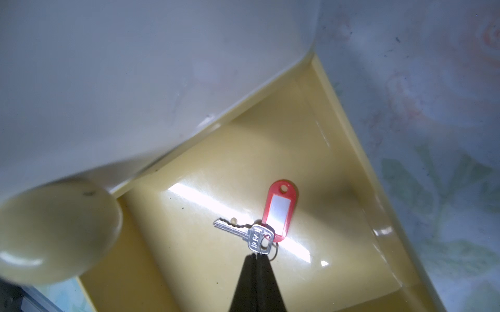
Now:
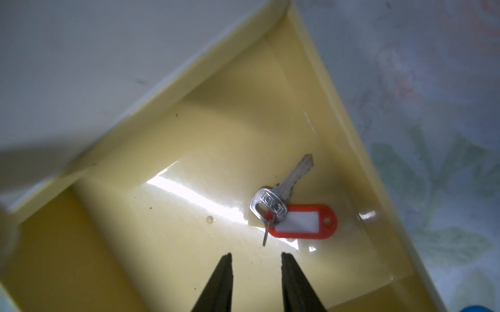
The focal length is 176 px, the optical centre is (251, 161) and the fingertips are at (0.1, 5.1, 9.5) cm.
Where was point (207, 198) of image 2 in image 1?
[232, 201]
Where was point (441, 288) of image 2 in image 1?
[449, 298]
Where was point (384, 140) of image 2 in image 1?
[394, 156]
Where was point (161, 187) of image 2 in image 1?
[193, 190]
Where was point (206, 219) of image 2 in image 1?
[230, 220]
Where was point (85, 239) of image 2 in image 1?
[128, 231]
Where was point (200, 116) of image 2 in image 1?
[235, 134]
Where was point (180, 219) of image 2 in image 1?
[207, 219]
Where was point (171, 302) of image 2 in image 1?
[195, 294]
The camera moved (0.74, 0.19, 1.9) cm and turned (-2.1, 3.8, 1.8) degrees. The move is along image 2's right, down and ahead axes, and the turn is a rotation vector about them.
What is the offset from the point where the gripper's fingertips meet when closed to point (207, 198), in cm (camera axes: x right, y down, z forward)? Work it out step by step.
Match in image 1: (232, 201)
Lens distortion: small
Without the rotation = (232, 201) rotated by (2.1, -3.8, -1.8) degrees = (221, 195)
Disparity in x = 221 - 207 = 14 px
Pixels from centre = 221 - 251 = -30 px
Depth = (focal length * move right - pixels from centre * move ahead) / disparity = (176 * 0.74 - (-30) * 1.9) / 14 = (130.24 - (-57)) / 14 = 187.24 / 14 = 13.4 cm
Right of the camera ~ -3.4 cm
Down from the camera ~ 2.6 cm
Offset = (right, down, depth) - fingertips = (-3.4, 2.6, 13.4) - (0.1, 5.1, 9.5) = (-3.5, -2.5, 3.9) cm
Would the fingertips close on that exact spot? no
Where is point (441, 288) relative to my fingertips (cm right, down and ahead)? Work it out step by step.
Match in image 1: (449, 298)
Lens distortion: small
Without the rotation = (449, 298) rotated by (2.1, -3.8, -1.8) degrees = (424, 274)
Disparity in x = 424 - 441 = -17 px
Pixels from centre = 424 - 251 = 173 px
Depth = (focal length * move right - pixels from centre * move ahead) / disparity = (176 * 0.74 - 173 * 1.9) / (-17) = (130.24 - 328.7) / (-17) = -198.46 / (-17) = 11.7 cm
Right of the camera ~ 12.7 cm
Down from the camera ~ 7.9 cm
Offset = (right, down, depth) - fingertips = (12.7, 7.9, 11.7) - (0.1, 5.1, 9.5) = (12.6, 2.8, 2.2) cm
Would the fingertips close on that exact spot? no
